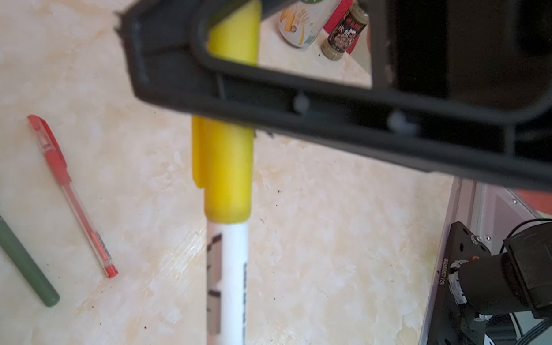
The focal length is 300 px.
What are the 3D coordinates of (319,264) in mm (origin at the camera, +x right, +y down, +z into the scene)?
(45, 96, 332)

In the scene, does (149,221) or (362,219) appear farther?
(362,219)

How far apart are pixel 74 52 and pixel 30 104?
0.253ft

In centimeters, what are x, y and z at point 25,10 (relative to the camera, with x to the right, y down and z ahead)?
(-26.0, -15.8, 28.1)

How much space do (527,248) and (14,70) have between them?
540mm

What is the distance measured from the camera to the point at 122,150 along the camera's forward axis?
0.880 feet

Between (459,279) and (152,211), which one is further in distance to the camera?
(459,279)

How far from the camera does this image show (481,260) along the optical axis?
0.405 meters

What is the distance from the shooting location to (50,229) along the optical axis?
20.5 cm

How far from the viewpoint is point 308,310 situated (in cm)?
29.8

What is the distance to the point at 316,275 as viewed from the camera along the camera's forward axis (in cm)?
32.3

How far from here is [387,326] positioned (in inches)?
13.48

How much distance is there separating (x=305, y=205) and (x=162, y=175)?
17.0 centimetres

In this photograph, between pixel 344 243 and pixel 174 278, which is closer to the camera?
pixel 174 278

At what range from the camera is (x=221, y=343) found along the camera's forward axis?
0.064m

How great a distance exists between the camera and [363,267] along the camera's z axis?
36.5 centimetres

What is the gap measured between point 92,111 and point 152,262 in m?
0.152

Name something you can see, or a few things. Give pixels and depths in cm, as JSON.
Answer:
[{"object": "white pen", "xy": [226, 309], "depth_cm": 6.3}]
